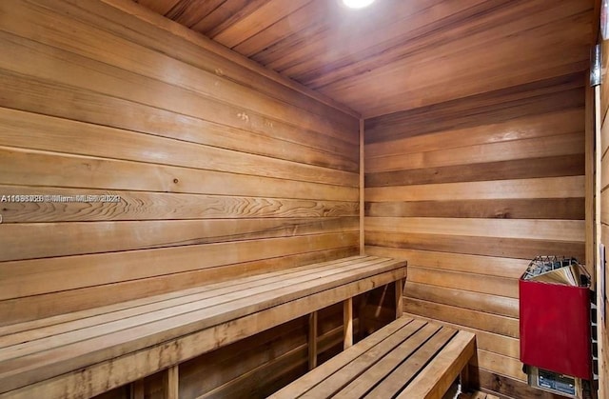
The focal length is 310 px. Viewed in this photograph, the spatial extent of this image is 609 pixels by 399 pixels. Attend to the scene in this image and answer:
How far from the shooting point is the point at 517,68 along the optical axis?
1904mm

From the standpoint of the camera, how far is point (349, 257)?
266cm

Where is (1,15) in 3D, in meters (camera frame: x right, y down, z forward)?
(-1.03, -0.63, 1.07)

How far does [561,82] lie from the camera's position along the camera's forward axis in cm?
198

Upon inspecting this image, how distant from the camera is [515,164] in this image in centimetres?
211

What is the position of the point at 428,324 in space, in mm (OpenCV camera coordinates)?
(922, 925, 2320)

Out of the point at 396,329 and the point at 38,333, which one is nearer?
the point at 38,333

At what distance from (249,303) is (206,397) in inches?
26.1

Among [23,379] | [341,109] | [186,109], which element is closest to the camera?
[23,379]

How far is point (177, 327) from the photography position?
111cm

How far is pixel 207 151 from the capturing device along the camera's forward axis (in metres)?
1.65

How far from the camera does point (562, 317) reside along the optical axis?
157cm

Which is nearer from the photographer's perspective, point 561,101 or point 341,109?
point 561,101

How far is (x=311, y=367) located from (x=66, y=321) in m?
1.60

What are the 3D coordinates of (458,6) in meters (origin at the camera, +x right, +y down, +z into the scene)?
(0.68, -0.85, 1.38)

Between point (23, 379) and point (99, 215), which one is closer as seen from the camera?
point (23, 379)

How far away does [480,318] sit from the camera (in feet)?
7.33

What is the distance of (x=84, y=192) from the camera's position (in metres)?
1.23

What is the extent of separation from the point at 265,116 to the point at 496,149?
1.61 metres

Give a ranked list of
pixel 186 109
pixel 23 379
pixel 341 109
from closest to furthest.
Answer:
pixel 23 379 → pixel 186 109 → pixel 341 109

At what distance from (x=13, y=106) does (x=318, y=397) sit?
163 cm

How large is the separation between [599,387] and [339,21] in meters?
2.05

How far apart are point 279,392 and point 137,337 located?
0.73 m
